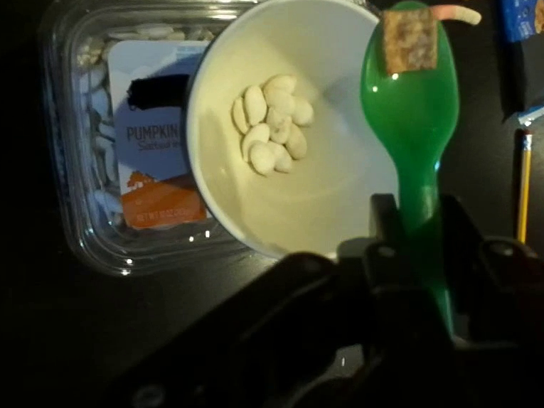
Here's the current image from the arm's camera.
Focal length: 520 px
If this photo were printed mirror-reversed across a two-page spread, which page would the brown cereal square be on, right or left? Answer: left
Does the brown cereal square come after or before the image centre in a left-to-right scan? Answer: after
